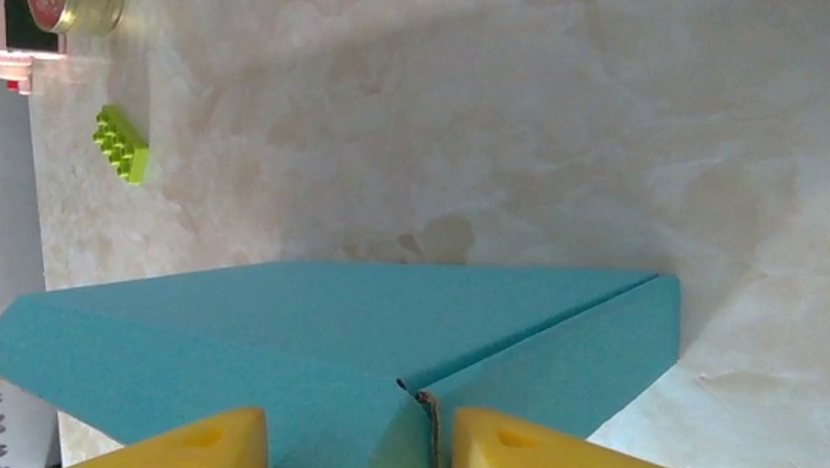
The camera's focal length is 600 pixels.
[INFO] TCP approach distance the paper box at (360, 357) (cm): 2.3
